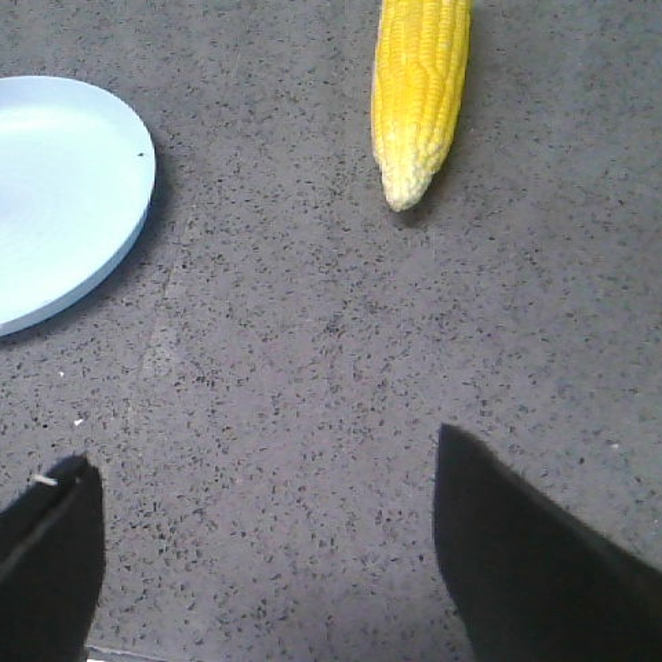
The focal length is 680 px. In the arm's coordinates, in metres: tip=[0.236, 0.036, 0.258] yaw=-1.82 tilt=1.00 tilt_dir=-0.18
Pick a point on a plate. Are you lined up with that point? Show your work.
Plate: at (4, 200)
Spot straight below the gripper: below the image
Error right in the image ≈ -0.161 m
Error up in the image ≈ 0.235 m
Image right, in the arm's axes = (cos(yaw), sin(yaw)) = (cos(-1.82), sin(-1.82)) = (-0.247, -0.969)
Image up, in the arm's axes = (-sin(yaw), cos(yaw)) = (0.969, -0.247)
Move = error right · image right + error up · image up = -0.161 · (-0.247, -0.969) + 0.235 · (0.969, -0.247) = (0.267, 0.098) m
Target = tip + move = (0.236, 0.036) + (0.267, 0.098) = (0.503, 0.134) m
Distance to move = √(0.267² + 0.098²) = 0.284 m
Lined up (within 0.02 m)? 0.284 ≥ 0.02, so no
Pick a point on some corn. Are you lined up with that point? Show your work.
Corn: at (424, 33)
Spot straight below the gripper: below the image
Error right in the image ≈ 0.074 m
Error up in the image ≈ 0.289 m
Image right, in the arm's axes = (cos(yaw), sin(yaw)) = (cos(-1.82), sin(-1.82)) = (-0.247, -0.969)
Image up, in the arm's axes = (-sin(yaw), cos(yaw)) = (0.969, -0.247)
Move = error right · image right + error up · image up = 0.074 · (-0.247, -0.969) + 0.289 · (0.969, -0.247) = (0.262, -0.143) m
Target = tip + move = (0.236, 0.036) + (0.262, -0.143) = (0.498, -0.107) m
Distance to move = √(0.262² + (-0.143)²) = 0.298 m
Lined up (within 0.02 m)? 0.298 ≥ 0.02, so no
